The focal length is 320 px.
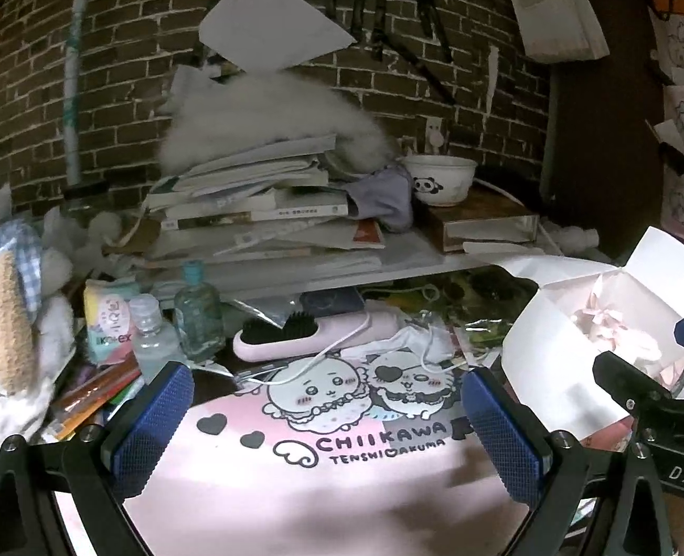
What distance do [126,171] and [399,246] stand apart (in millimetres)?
601

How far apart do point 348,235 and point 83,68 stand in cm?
71.5

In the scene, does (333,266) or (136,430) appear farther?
(333,266)

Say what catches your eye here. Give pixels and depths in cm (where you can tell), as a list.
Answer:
- pink Chiikawa desk mat [324,484]: 22.1 cm
- tissue pack [109,321]: 27.9 cm
- pink hairbrush [314,334]: 35.1 cm
- panda bowl [440,177]: 40.2 cm
- white cable [345,338]
- raised shelf [377,258]: 38.1 cm

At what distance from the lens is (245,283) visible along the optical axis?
0.358 meters

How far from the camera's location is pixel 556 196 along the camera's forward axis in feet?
2.273

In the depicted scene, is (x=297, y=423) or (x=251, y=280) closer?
(x=297, y=423)

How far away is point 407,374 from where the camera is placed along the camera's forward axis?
344 mm

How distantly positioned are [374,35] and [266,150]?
0.402 meters

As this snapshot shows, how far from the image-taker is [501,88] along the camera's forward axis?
24.86 inches

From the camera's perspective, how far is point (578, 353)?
186mm

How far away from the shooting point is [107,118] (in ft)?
1.651

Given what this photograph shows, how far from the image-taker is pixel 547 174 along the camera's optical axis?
0.718 meters

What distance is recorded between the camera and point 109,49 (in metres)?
0.429

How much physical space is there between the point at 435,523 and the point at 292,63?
2.408 feet

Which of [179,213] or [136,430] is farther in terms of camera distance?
[179,213]

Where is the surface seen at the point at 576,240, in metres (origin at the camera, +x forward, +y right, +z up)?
(0.486, 0.442, 0.068)

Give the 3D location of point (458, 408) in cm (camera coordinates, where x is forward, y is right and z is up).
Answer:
(29.9, 12.2, -13.4)
